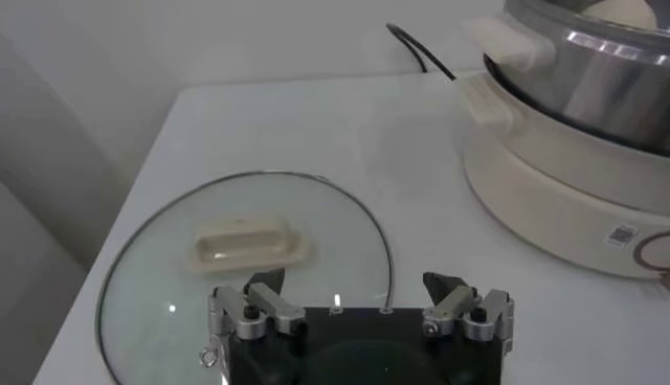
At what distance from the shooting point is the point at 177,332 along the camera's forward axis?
0.997 ft

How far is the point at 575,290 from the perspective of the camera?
1.102 ft

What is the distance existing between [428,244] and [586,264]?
0.155 metres

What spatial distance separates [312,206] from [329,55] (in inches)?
13.08

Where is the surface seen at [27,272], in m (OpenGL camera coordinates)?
(-0.571, -0.145, -0.630)

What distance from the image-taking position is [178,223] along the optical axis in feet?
1.280

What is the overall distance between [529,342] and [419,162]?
0.250 metres

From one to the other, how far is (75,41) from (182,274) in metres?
0.474

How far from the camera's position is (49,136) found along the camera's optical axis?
661 millimetres

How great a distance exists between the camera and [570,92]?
0.889 ft

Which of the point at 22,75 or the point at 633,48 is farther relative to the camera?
the point at 22,75

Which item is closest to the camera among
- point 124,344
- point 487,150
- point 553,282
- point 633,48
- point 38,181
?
point 633,48

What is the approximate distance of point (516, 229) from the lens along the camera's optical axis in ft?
1.229

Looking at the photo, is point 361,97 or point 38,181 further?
point 38,181

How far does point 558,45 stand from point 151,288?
0.413 meters

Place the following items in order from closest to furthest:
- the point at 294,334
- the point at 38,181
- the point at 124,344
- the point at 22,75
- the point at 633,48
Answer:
the point at 294,334 < the point at 633,48 < the point at 124,344 < the point at 22,75 < the point at 38,181

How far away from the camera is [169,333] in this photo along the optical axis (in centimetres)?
30.3

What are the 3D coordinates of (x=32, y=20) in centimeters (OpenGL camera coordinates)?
(-47.0, 26.8, -52.9)

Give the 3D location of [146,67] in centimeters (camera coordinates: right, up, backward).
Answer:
(-33.1, 21.9, -59.3)

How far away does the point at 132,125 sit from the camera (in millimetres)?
662

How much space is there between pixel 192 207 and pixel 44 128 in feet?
1.559

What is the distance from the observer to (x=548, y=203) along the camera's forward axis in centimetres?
33.4

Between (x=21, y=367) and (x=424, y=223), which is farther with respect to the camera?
(x=21, y=367)
